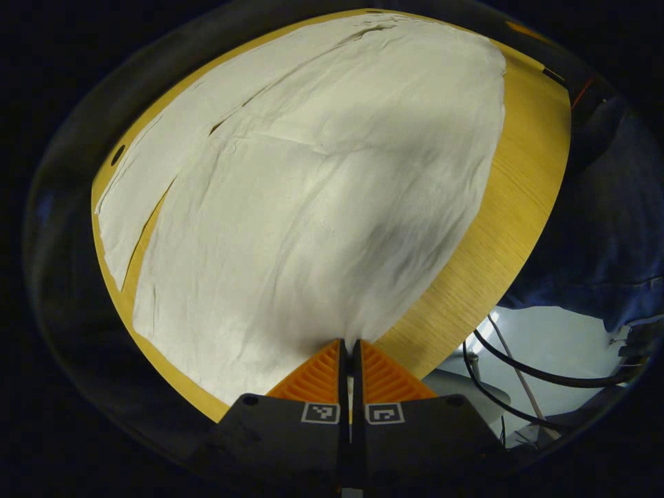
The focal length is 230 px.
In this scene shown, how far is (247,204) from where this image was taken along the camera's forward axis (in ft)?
0.506

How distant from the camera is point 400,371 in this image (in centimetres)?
9.2

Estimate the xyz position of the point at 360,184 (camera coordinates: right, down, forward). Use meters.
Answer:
(0.018, -0.048, 0.138)

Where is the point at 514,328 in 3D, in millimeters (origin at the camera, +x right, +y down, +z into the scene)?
(797, 404, 669)

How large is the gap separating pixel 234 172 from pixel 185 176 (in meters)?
0.070

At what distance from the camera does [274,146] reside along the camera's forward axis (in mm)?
152

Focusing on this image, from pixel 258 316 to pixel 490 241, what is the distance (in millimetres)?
178

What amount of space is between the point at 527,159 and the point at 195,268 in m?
0.303

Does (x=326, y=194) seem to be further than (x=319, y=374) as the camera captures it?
Yes

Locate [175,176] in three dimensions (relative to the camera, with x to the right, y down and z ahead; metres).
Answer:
(-0.168, -0.086, 0.180)

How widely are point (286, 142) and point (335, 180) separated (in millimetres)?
57

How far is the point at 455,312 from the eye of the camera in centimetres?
13.0

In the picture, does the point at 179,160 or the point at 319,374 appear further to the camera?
the point at 179,160

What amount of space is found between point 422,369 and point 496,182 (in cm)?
17.1

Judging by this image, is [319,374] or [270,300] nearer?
[319,374]

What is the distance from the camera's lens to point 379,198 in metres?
0.136

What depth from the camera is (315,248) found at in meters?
0.142

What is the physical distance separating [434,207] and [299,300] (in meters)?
0.113

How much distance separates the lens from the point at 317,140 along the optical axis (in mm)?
146

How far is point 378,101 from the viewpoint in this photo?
0.138 metres

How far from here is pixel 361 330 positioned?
0.461ft
